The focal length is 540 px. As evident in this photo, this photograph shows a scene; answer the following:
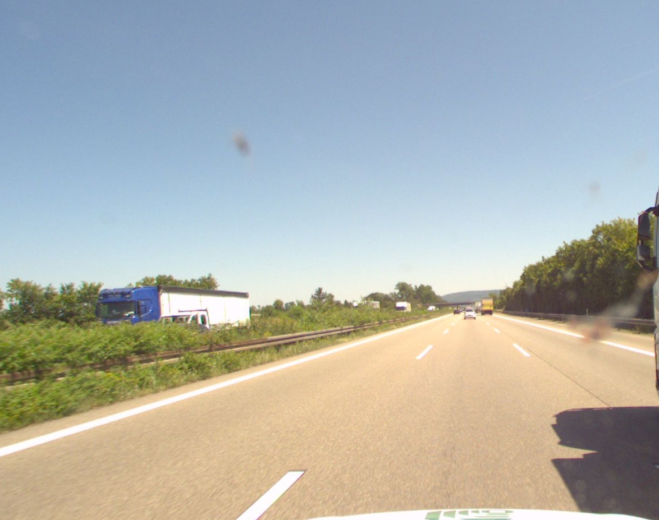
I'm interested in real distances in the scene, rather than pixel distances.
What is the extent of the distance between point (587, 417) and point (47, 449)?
21.4ft

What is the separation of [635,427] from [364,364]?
9820 millimetres

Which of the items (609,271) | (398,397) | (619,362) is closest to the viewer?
(398,397)

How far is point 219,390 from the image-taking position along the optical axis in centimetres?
1147

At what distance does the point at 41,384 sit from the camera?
9433mm

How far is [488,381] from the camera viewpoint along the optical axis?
10.6m

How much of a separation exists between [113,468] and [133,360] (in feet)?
20.8

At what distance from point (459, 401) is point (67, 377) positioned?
6.27m

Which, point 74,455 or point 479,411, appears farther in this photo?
point 479,411

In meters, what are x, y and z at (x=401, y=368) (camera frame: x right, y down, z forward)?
(1.95, 2.80, 14.09)

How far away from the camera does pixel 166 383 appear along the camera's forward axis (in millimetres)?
12177

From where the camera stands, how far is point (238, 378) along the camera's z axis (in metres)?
13.1

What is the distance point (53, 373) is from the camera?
980 centimetres

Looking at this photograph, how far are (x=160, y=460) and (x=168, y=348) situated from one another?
7.52 metres

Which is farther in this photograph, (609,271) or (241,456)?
(609,271)

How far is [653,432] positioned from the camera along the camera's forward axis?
5.60 metres

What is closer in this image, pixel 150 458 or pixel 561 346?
pixel 150 458

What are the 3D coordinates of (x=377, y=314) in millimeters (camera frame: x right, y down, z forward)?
(3833, 4009, 40719)

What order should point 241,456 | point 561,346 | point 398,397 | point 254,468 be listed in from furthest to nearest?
point 561,346, point 398,397, point 241,456, point 254,468

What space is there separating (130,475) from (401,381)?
6616mm

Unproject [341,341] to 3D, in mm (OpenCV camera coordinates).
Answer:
(774, 3952, 26870)

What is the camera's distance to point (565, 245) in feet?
203

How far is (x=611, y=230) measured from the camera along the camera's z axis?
4090 cm
